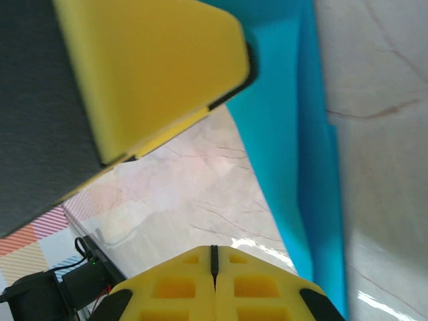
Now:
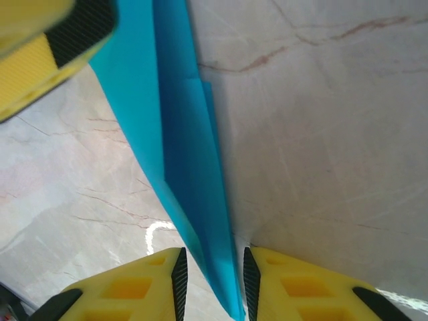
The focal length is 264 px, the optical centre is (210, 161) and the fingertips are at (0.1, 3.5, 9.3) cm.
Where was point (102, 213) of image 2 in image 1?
[216, 225]
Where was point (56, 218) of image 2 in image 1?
[174, 223]
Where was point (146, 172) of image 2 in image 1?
[267, 197]
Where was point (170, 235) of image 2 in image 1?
[277, 254]
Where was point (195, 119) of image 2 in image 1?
[319, 156]
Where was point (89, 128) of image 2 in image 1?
[217, 154]
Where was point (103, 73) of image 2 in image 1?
[240, 113]
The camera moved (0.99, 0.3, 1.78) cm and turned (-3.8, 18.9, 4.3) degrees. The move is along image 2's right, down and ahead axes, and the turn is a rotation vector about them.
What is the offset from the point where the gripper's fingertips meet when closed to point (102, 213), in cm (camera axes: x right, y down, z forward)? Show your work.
Match in image 1: (216, 225)
Lens distortion: small
Without the rotation = (216, 225) rotated by (3.8, -18.9, -4.3) degrees = (131, 212)
Parallax in x = 131 - 102 = 29 px
Pixels from centre = 131 - 210 = -79 px
Depth = (focal length · move right - pixels from centre · move ahead) / parallax = (264 · 0.99 - (-79) · 1.78) / 29 = (261.36 - (-140.62)) / 29 = 401.98 / 29 = 13.9 cm
Right of the camera = (x - centre x) · depth / focal length = (102 - 210) · 13.9 / 264 = -5.7 cm
Down from the camera = (y - centre y) · depth / focal length = (213 - 161) · 13.9 / 264 = 2.7 cm
From the fingertips = (right, down, depth) - fingertips = (-5.7, 2.7, 13.9) - (0.1, 3.5, 9.3) = (-5.8, -0.8, 4.6) cm
Would closing now pinch that exact spot? no
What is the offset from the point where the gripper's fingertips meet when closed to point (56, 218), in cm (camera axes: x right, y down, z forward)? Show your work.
Match in image 1: (174, 223)
Lens distortion: small
Without the rotation = (174, 223) rotated by (3.8, -18.9, -4.3) degrees = (84, 216)
Parallax in x = 84 - 56 = 28 px
Pixels from centre = 84 - 210 = -126 px
Depth = (focal length · move right - pixels from centre · move ahead) / parallax = (264 · 0.99 - (-126) · 1.78) / 28 = (261.36 - (-224.28)) / 28 = 485.64 / 28 = 17.3 cm
Right of the camera = (x - centre x) · depth / focal length = (56 - 210) · 17.3 / 264 = -10.1 cm
Down from the camera = (y - centre y) · depth / focal length = (218 - 161) · 17.3 / 264 = 3.7 cm
From the fingertips = (right, down, depth) - fingertips = (-10.1, 3.7, 17.3) - (0.1, 3.5, 9.3) = (-10.2, 0.2, 8.0) cm
Would closing now pinch that exact spot? no
